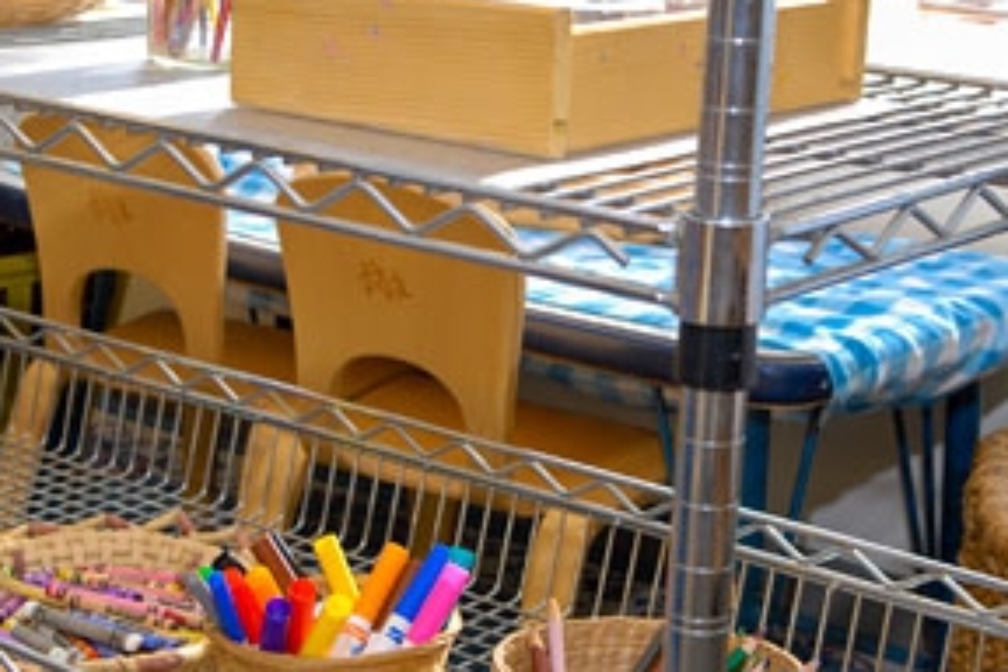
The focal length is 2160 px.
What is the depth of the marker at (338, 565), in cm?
152.1
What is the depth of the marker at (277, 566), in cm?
157.2
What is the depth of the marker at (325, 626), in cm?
145.2
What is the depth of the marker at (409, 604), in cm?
146.8
